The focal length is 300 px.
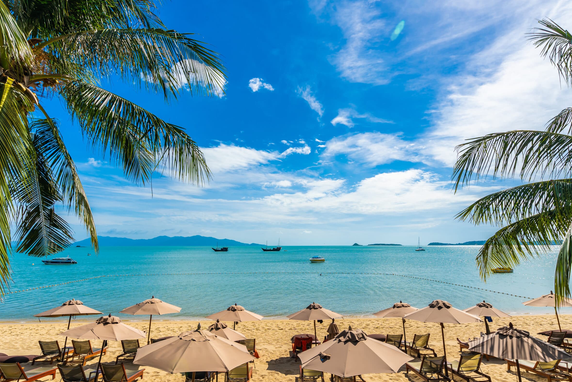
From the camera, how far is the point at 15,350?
11.5 meters

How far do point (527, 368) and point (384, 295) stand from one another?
79.8 feet

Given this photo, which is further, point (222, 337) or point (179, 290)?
point (179, 290)

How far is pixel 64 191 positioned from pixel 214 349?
15.9ft

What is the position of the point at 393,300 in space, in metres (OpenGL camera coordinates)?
(10.45, -10.61, -28.28)

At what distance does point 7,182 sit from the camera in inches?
137

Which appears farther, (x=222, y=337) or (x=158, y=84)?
(x=222, y=337)

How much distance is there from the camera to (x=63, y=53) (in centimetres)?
544

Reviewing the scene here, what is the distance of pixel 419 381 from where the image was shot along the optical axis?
779 cm

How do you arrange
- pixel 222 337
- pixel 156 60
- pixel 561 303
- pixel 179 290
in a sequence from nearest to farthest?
pixel 561 303 < pixel 156 60 < pixel 222 337 < pixel 179 290

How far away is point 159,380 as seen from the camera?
26.7 feet

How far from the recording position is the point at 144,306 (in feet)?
33.5

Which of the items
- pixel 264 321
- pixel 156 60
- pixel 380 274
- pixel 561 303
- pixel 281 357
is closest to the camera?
pixel 561 303

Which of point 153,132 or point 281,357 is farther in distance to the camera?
point 281,357

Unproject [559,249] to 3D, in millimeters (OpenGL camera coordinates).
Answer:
(3734, -807, -3962)

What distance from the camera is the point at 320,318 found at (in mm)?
9250

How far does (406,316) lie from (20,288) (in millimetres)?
49036

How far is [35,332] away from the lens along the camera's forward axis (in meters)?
15.1

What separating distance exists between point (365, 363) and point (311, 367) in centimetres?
86

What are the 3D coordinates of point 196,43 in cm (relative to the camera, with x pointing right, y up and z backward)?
(-159, 261, -542)

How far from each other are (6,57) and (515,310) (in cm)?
3121

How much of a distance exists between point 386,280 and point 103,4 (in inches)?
1853

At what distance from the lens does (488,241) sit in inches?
304
